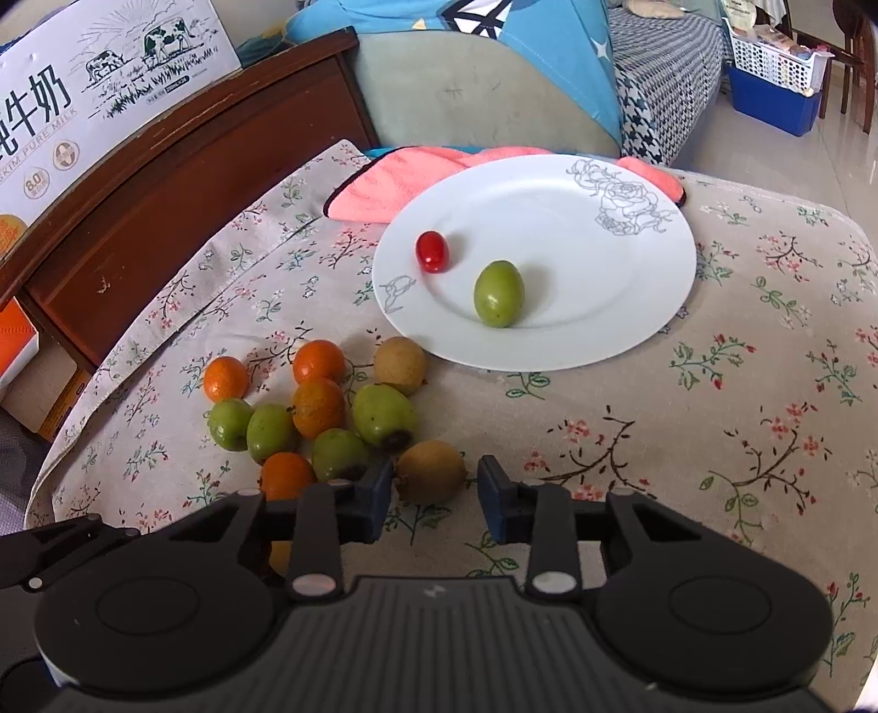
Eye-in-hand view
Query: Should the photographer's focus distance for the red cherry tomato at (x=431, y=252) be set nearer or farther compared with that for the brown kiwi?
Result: Farther
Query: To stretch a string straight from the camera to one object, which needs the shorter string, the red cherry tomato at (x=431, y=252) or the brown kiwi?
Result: The brown kiwi
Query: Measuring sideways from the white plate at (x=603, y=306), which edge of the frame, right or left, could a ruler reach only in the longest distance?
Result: Left
